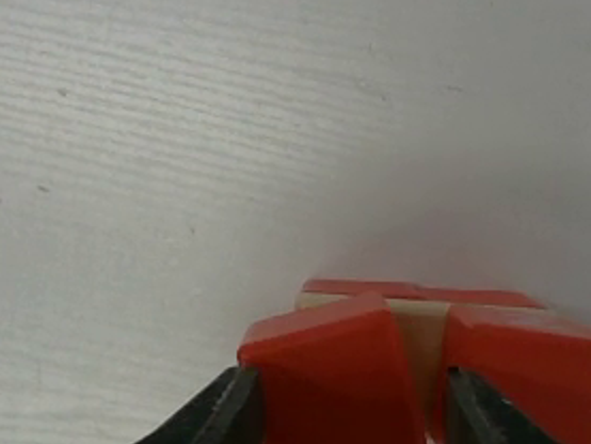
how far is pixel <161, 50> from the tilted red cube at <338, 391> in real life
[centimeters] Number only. 11.3
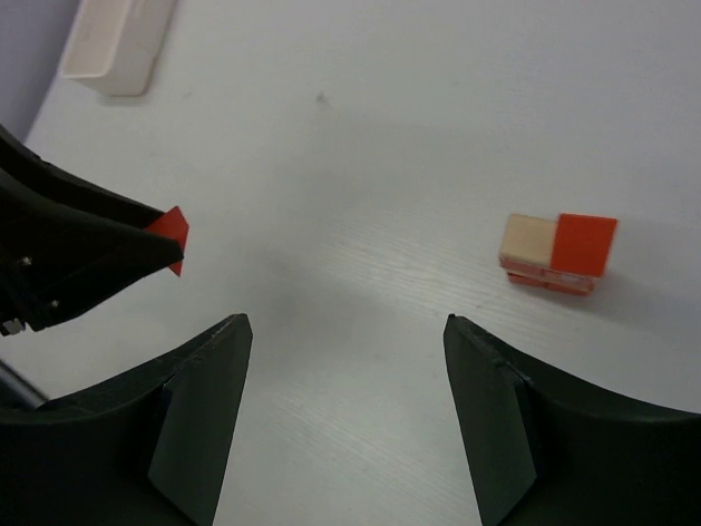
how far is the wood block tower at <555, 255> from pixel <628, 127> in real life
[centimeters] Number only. 17.0
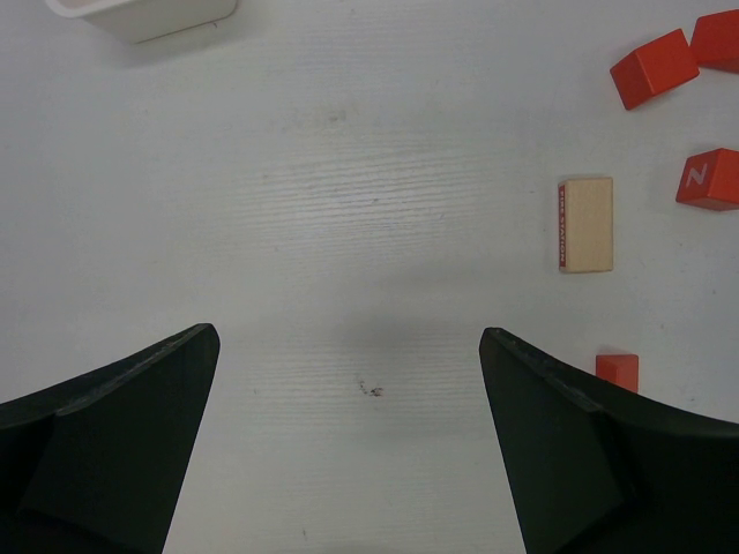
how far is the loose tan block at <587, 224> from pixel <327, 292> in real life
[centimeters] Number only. 17.4
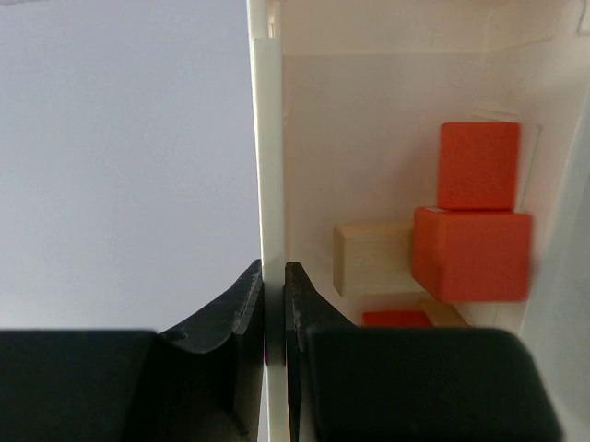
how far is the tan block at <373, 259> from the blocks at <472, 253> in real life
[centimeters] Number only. 4.5
